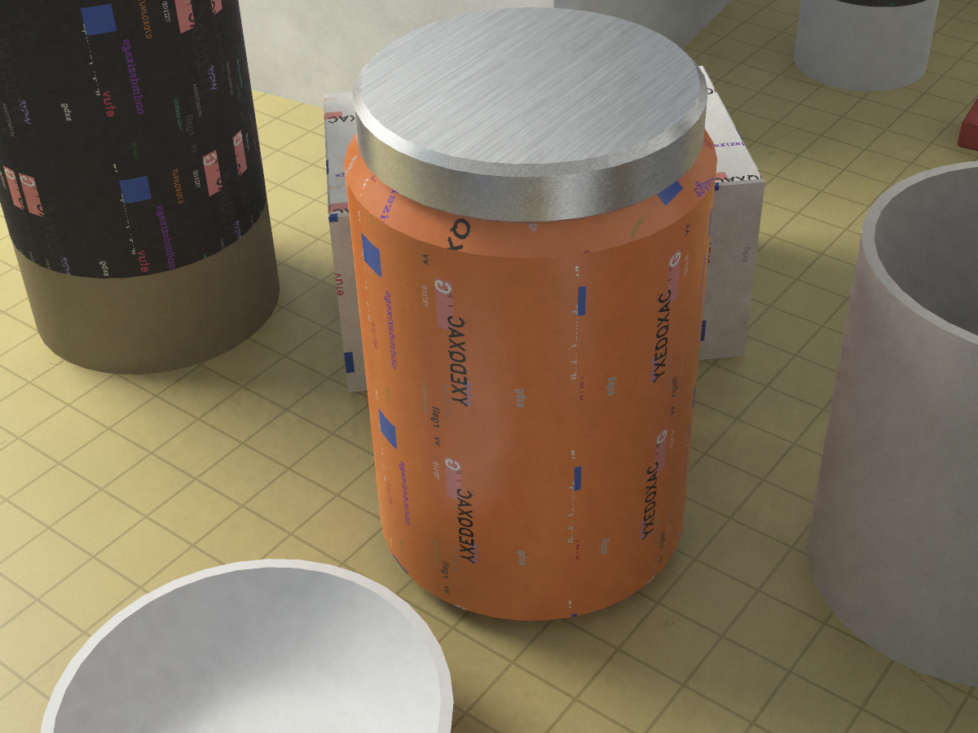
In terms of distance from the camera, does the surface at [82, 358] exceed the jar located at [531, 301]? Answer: Yes.
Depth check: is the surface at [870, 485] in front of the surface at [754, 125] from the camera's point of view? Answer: Yes.
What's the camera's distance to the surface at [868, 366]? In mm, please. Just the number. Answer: 327
